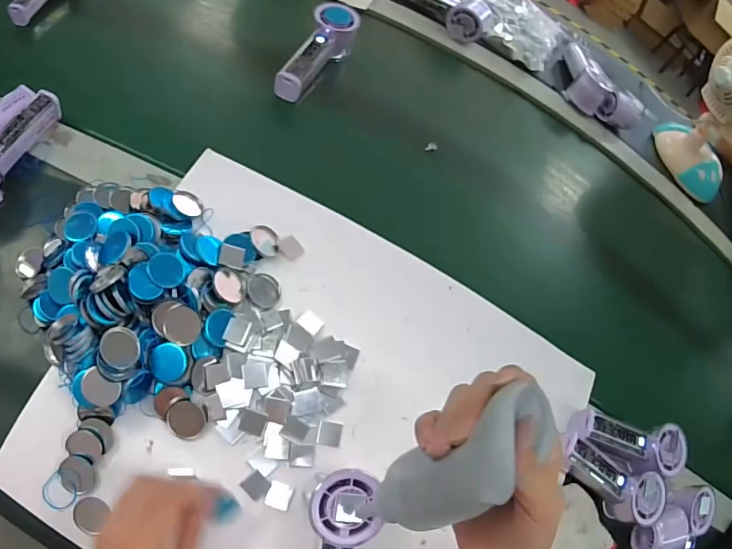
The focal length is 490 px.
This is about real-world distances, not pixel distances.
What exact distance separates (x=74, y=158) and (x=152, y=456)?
30.2cm

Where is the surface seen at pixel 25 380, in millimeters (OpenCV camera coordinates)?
(-282, 87, 329)

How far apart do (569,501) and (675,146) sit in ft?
2.13

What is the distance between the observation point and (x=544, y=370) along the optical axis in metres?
0.47

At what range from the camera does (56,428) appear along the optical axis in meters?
0.32

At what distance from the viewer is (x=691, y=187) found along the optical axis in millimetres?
721

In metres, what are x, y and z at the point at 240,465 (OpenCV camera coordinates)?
(-0.097, 0.153, 0.362)

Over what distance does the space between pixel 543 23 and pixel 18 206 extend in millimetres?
807

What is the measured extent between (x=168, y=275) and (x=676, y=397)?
2.309ft

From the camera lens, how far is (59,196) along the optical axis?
39.9 centimetres

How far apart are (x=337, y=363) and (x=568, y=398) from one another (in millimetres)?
253

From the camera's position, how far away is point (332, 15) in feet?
1.77

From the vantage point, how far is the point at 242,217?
0.44 meters

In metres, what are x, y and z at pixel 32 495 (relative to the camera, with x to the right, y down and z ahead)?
(-0.258, 0.176, 0.291)

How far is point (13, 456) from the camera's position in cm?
29.7

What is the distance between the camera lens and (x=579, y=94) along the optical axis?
0.68 meters

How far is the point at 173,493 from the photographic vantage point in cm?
27.4

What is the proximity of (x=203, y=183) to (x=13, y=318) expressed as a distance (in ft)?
0.72
